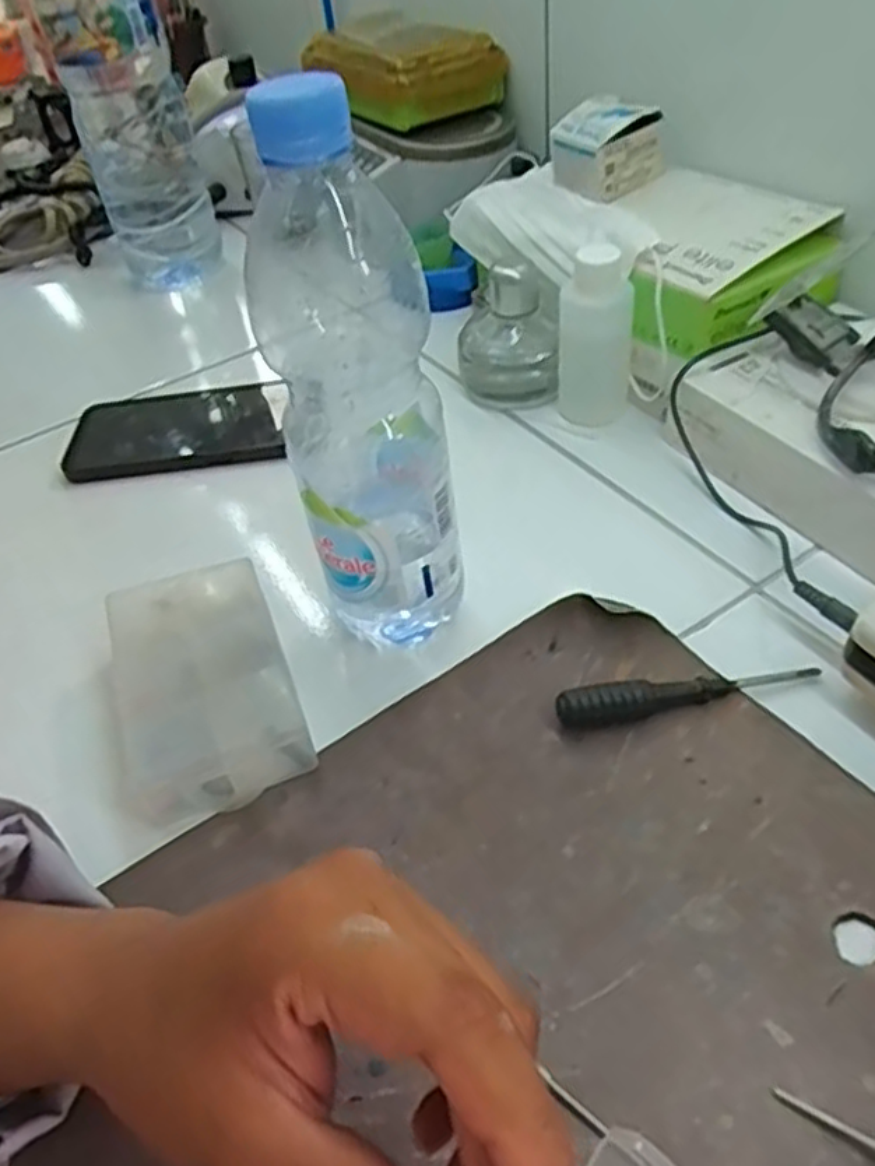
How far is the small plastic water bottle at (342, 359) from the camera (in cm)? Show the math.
Edge pixels: (292, 73), (406, 644)
Real size ≈ 24.1 cm
Size in the image = sqrt((406 - 292)^2 + (644 - 73)^2) = 582 px
Focal length ≈ 850 px
Depth = focal length * real size / size in the image = 850 * 24.1 / 582 = 35.2 cm
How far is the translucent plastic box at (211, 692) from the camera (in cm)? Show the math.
Edge pixels: (167, 578), (228, 811)
Real size ≈ 11.4 cm
Size in the image = sqrt((228 - 167)^2 + (811 - 578)^2) = 241 px
Depth = focal length * real size / size in the image = 850 * 11.4 / 241 = 40.2 cm
